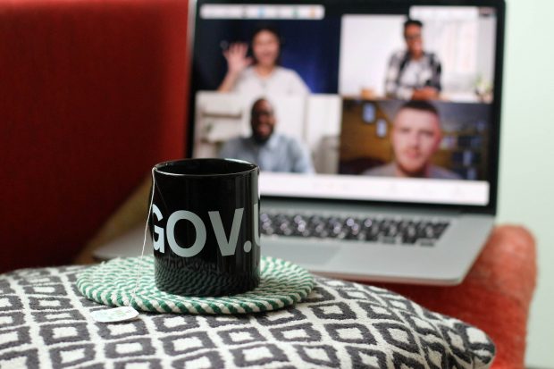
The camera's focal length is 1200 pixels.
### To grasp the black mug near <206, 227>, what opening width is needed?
8.0 centimeters

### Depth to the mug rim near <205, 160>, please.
94.4 centimeters

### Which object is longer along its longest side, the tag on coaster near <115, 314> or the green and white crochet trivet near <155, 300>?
The green and white crochet trivet

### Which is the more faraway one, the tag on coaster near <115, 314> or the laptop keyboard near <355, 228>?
The laptop keyboard

